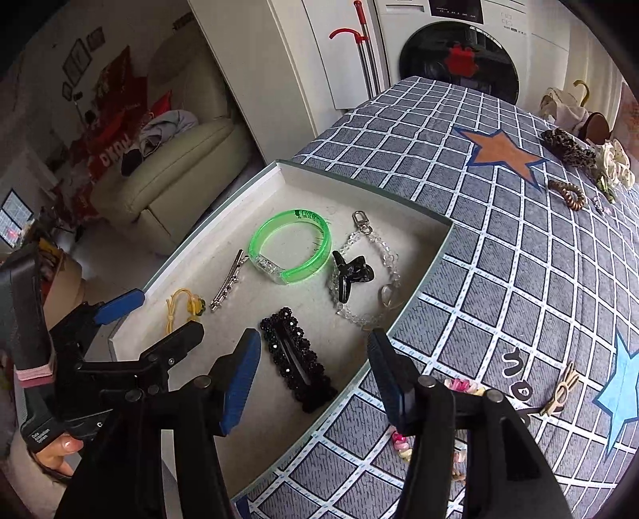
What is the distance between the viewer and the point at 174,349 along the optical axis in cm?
13.5

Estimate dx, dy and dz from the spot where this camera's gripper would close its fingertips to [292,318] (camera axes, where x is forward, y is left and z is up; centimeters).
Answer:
(5.5, 1.6, 0.2)

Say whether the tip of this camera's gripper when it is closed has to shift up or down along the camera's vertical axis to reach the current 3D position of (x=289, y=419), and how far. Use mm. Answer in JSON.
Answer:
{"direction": "down", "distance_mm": 68}

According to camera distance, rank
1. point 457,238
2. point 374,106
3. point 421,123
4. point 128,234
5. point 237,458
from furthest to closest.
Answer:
1. point 128,234
2. point 374,106
3. point 421,123
4. point 457,238
5. point 237,458

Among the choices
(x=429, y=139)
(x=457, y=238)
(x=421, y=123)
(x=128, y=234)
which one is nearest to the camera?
(x=457, y=238)

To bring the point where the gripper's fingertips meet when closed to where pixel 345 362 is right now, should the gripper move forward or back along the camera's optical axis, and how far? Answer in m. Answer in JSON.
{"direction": "forward", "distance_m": 0.035}

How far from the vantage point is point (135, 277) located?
117.4cm

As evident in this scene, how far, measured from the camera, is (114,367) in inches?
3.95

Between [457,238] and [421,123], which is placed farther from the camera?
[421,123]

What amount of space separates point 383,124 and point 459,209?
7.71 inches

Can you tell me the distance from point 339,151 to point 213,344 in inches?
11.02

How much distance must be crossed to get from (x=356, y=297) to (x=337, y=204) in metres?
0.11

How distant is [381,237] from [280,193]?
13.9 cm

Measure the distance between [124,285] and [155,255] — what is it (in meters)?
0.30

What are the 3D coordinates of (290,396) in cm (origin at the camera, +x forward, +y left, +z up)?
(16.2, 1.6, -8.9)

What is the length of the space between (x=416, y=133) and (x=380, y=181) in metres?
0.12

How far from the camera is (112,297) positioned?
116.6 centimetres

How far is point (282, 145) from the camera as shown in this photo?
2.861ft

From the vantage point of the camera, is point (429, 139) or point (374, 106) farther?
point (374, 106)

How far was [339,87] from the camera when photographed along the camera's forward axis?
33.10 inches

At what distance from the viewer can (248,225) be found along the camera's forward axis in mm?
267

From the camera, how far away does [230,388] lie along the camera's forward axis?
72 mm

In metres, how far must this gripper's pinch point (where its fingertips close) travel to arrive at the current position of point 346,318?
0.06

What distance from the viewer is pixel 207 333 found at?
0.673ft

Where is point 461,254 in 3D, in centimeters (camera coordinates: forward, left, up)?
(18.4, -12.8, 1.6)

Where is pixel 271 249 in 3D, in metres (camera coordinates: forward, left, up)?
(0.234, 0.039, 0.022)

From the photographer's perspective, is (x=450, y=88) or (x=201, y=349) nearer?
(x=201, y=349)
